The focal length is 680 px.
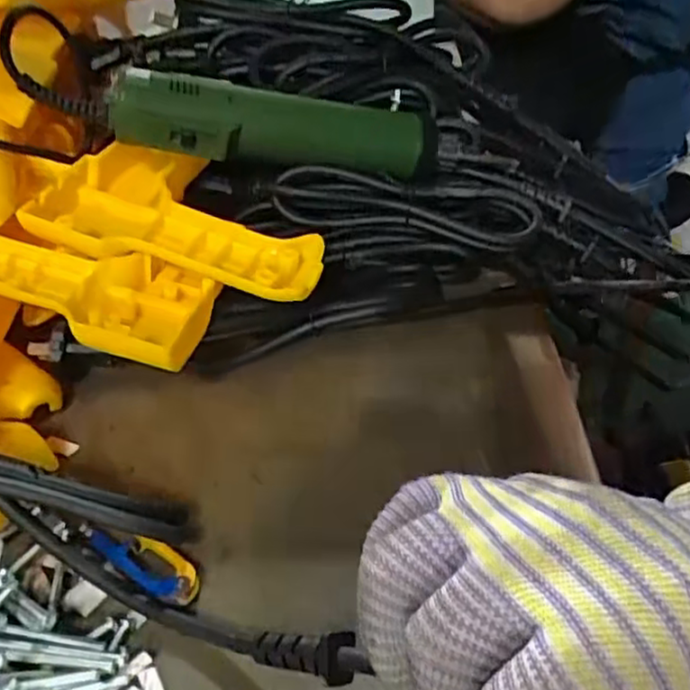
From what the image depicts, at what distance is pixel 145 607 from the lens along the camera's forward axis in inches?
10.62

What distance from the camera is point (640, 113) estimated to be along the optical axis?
37.47 inches

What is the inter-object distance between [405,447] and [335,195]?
0.157 m

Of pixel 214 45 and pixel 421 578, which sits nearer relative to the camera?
pixel 421 578

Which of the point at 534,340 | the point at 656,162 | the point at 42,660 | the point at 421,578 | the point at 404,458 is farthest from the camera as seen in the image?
the point at 656,162

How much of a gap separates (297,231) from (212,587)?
0.215 meters

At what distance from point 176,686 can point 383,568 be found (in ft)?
0.428

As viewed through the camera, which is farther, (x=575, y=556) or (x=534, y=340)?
(x=534, y=340)

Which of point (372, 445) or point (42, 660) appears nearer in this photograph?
point (42, 660)

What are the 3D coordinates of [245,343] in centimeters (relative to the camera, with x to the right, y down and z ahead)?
(-5.6, -0.1, 38.0)

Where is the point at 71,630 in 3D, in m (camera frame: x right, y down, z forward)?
(-0.110, 0.115, 0.275)

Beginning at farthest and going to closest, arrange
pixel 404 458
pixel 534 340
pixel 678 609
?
pixel 534 340, pixel 404 458, pixel 678 609

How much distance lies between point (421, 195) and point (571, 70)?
0.557 m

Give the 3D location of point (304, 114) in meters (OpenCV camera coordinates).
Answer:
(-0.023, -0.128, 0.380)

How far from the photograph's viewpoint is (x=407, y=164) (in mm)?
416

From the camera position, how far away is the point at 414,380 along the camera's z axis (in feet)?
1.191

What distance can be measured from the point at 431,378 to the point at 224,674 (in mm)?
178

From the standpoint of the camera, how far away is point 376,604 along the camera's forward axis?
0.168 metres

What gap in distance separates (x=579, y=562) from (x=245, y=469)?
20.1 cm

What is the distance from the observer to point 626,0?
818 millimetres

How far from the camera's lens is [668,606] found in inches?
5.46

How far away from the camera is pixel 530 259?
0.426 m

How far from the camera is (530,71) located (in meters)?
0.794
